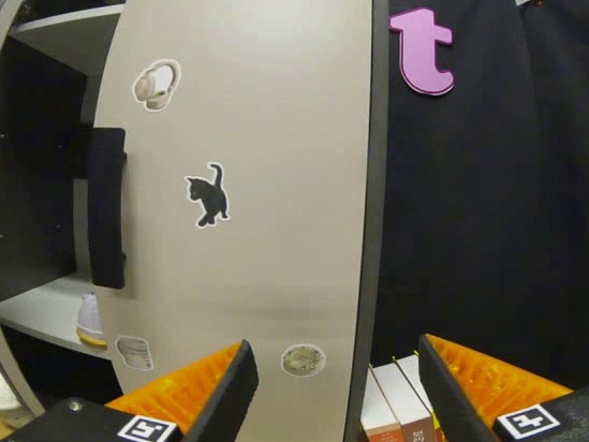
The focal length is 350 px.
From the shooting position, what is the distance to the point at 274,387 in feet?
1.048

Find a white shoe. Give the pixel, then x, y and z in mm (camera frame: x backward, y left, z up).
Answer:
(89,320), at (-326, 234, -134)

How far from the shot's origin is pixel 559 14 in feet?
2.236

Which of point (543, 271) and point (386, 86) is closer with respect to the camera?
point (386, 86)

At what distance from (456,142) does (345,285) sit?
0.763m

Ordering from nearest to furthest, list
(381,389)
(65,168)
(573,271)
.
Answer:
1. (381,389)
2. (65,168)
3. (573,271)

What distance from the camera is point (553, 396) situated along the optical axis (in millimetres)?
73

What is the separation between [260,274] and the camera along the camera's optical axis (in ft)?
0.986

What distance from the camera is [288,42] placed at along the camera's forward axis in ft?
0.897

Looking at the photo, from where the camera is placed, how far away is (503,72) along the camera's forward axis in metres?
0.867

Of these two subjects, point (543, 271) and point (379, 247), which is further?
point (543, 271)

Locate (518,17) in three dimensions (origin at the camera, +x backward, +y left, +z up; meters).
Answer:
(-0.857, -0.834, 0.848)

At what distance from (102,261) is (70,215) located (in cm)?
50.8

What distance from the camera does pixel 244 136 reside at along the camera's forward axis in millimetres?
283

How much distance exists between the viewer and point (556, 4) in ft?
2.233

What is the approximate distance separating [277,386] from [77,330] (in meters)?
0.242

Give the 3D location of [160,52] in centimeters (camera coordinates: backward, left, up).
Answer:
(-26.6, 13.1, 17.3)

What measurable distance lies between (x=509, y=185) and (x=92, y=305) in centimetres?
105.8
